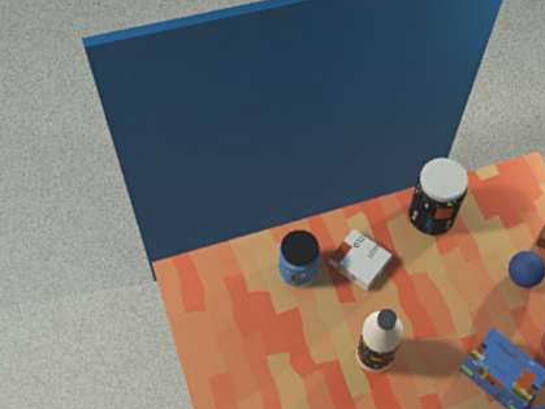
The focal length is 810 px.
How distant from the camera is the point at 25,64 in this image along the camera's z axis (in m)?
2.479

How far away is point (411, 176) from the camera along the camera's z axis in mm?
2092

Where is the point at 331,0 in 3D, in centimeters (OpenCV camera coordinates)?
(10.2, -35.6, 141.4)

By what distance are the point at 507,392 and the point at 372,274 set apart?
0.989ft

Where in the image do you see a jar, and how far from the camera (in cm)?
(437,197), 135.6 cm

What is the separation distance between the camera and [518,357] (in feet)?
4.212

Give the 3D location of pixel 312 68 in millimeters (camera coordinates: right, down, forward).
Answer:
(78, -262, 1566)

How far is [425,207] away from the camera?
4.578ft

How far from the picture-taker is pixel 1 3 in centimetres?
259.4

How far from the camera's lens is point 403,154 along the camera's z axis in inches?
77.80

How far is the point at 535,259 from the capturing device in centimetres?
137.4

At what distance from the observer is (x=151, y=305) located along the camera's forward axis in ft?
6.919
